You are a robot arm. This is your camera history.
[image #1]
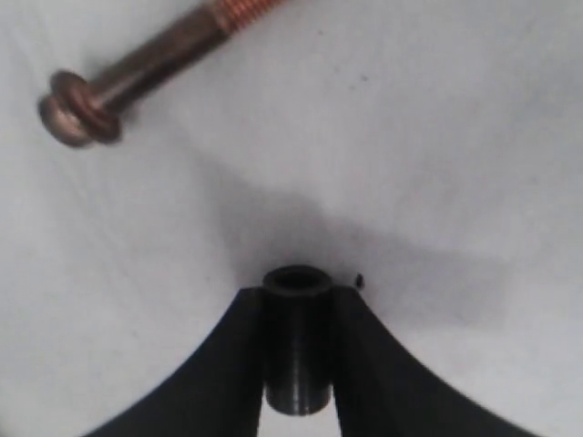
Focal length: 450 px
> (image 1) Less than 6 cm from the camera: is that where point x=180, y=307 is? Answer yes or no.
No.
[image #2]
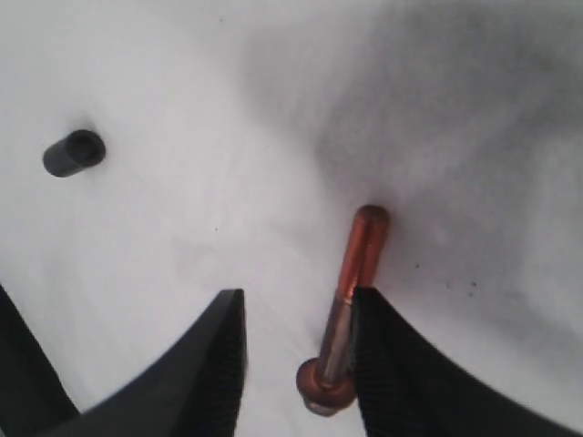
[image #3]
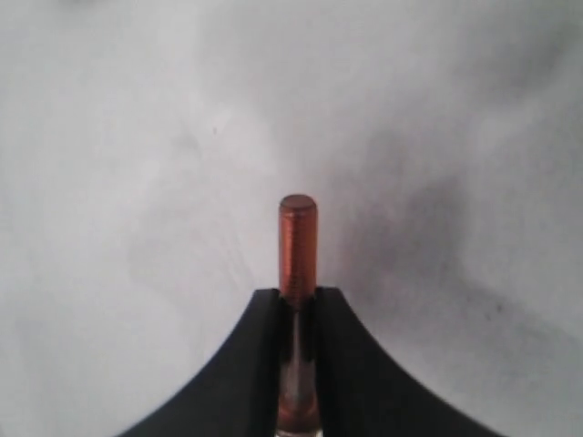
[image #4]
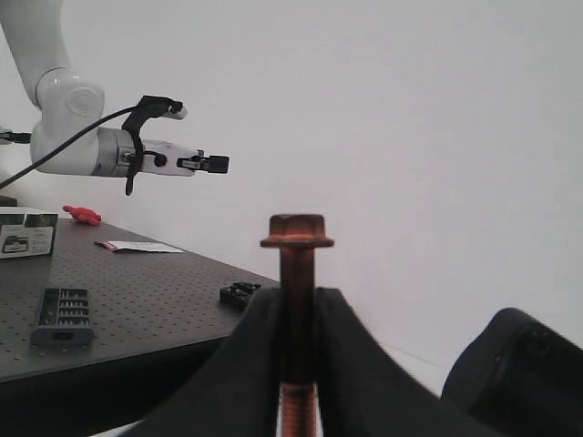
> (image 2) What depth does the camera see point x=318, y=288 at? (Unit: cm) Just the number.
15.9
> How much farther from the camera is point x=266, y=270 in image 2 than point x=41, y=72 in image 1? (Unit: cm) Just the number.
5.4
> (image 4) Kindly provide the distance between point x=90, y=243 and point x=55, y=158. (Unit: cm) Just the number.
66.9
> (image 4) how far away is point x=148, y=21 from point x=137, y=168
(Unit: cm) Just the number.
103.8
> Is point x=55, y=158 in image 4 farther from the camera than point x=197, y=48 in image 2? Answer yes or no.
Yes.
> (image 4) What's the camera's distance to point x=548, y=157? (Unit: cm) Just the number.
73.3
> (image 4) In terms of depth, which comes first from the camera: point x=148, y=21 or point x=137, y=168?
point x=137, y=168
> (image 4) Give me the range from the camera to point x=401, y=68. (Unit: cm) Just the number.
91.1
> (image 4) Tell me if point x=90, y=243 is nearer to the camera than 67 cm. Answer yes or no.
No.
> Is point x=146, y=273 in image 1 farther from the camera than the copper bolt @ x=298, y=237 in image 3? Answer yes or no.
Yes.
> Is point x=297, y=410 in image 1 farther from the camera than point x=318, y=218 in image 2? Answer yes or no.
No.
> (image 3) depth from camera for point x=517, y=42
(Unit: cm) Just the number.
10.1
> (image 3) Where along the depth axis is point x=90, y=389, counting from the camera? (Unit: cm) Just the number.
23.4
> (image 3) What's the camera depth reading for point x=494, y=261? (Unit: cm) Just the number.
11.3
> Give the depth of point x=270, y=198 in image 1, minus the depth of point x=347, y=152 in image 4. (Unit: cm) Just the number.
-86.9
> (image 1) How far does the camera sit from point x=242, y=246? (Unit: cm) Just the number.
13.0
